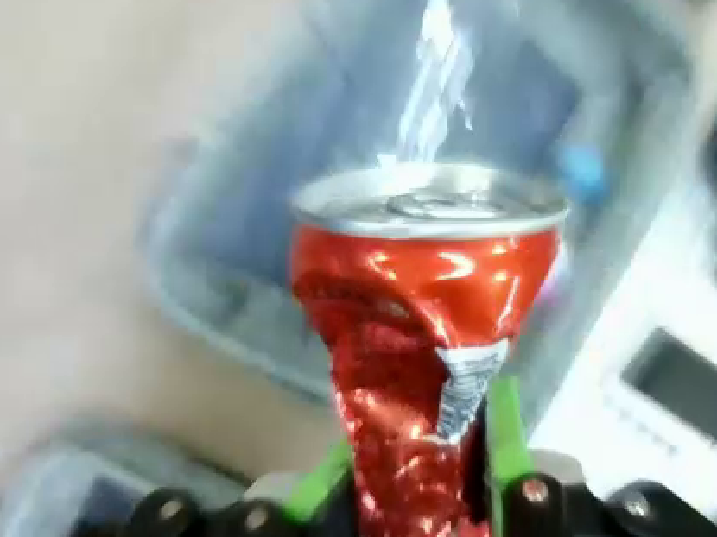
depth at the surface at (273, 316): 354 mm
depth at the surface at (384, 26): 372 mm
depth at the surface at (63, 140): 341 mm
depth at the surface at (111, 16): 341 mm
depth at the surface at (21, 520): 305 mm
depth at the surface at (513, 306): 120 mm
